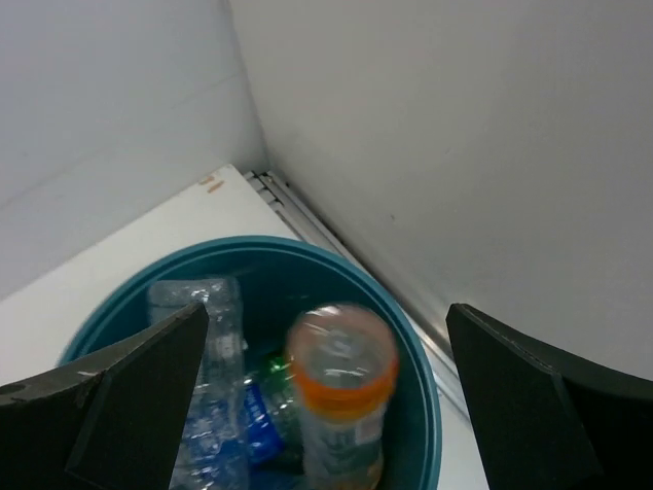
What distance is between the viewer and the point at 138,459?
97 millimetres

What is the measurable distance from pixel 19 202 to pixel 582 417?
0.587 meters

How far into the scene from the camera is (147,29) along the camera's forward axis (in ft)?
1.467

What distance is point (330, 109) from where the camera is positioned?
0.454 metres

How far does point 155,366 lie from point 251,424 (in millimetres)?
260

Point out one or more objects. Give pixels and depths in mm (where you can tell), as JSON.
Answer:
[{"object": "metal rail", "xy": [336, 241], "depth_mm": 641}, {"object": "bin", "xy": [408, 354], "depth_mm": 277}, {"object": "blurred orange bottle", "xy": [341, 400]}]

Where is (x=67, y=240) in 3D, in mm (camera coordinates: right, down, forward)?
(-361, -6, 562)

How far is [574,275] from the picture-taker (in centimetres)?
31.4

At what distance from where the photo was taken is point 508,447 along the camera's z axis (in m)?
0.099

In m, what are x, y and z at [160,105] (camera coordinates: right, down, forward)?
(-0.213, -0.179, 0.521)

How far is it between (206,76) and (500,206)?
0.413 m

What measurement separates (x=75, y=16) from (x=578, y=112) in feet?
1.466

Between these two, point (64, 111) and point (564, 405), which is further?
point (64, 111)

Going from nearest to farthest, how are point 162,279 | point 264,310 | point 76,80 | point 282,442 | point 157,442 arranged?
point 157,442 → point 162,279 → point 282,442 → point 264,310 → point 76,80

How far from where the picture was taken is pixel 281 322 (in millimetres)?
413

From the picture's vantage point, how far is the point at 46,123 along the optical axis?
44.1cm

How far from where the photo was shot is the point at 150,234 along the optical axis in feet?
2.009

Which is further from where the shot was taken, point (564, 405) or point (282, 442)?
point (282, 442)
